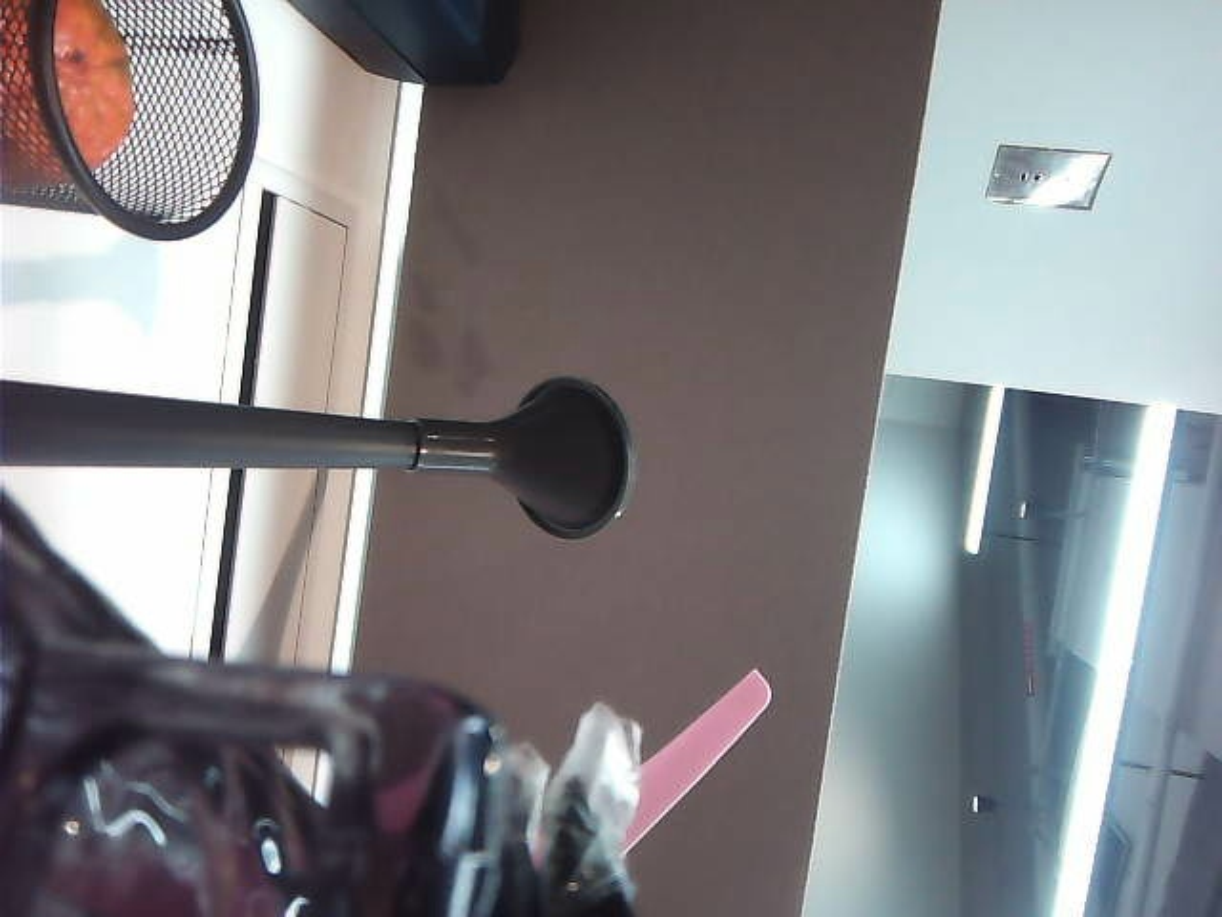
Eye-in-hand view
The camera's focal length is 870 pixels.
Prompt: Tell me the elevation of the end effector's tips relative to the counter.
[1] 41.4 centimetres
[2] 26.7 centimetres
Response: 2

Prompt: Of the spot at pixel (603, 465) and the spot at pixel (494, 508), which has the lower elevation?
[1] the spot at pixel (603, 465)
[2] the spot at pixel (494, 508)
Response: 2

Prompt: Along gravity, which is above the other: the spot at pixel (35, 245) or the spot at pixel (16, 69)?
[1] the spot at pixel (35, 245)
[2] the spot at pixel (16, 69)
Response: 2

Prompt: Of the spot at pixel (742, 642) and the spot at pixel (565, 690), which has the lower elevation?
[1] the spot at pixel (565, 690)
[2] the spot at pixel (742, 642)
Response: 1

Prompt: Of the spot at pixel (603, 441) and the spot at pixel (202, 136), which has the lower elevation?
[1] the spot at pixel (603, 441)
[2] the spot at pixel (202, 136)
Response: 2

